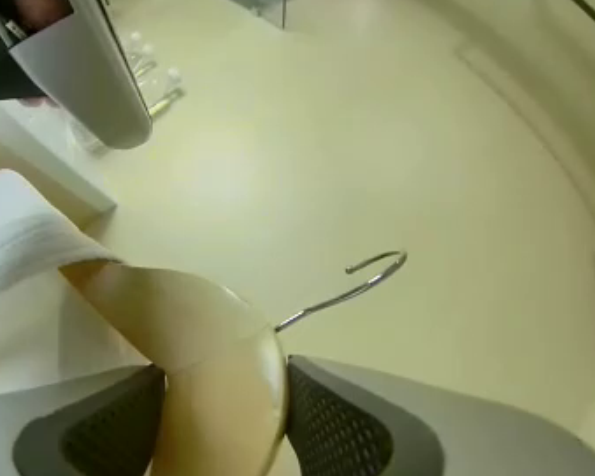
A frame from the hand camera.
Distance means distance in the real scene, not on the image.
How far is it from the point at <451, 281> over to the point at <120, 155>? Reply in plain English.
Somewhere around 0.585 m.
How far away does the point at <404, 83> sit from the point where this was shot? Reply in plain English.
Estimated at 0.493 m.
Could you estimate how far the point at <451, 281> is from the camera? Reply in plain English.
It's 0.394 m away.
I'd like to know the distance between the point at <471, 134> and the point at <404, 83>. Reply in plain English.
Best guess: 0.164 m.
